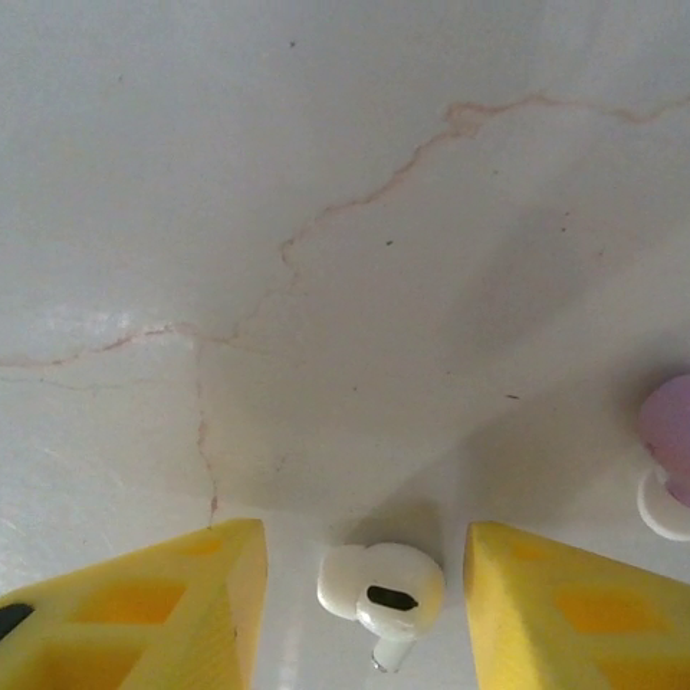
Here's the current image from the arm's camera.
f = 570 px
**How much distance separates the camera from the table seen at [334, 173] in centimetres?**
7.3 centimeters.

**What's the distance between the table and the loose white earbud seen at [380, 581] in centimetres?**
7.0 centimeters.

**Planning a pinch grasp on the loose white earbud: how wide is it in centimetres?**
2.1 centimeters.

